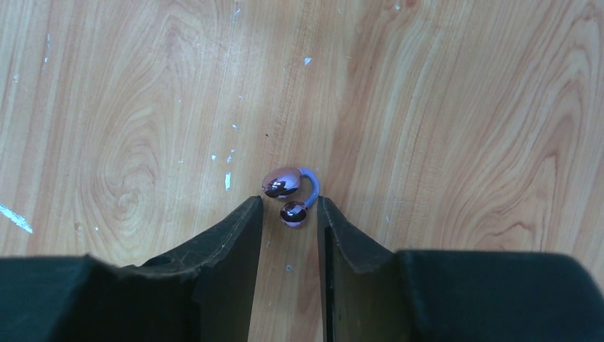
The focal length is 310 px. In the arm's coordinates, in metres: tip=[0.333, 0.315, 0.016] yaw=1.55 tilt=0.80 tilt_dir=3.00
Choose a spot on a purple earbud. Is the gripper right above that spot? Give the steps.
Purple earbud: pixel (282, 181)
Where the gripper would land: (286, 205)
Gap right in the picture ≈ -0.002 m
Gap up in the picture ≈ 0.012 m
Picture right, in the arm's axes = (cos(yaw), sin(yaw)) = (cos(1.55), sin(1.55)) = (0.021, 1.000)
Picture up, in the arm's axes = (-sin(yaw), cos(yaw)) = (-1.000, 0.021)
Move = gap right * picture right + gap up * picture up = -0.002 * (0.021, 1.000) + 0.012 * (-1.000, 0.021) = (-0.012, -0.002) m
Target = tip + move = (0.333, 0.315) + (-0.012, -0.002) = (0.321, 0.313) m
Distance to move = sqrt((-0.012)^2 + (-0.002)^2) = 0.012 m
Lined up (within 0.02 m)? 0.012 < 0.02, so yes
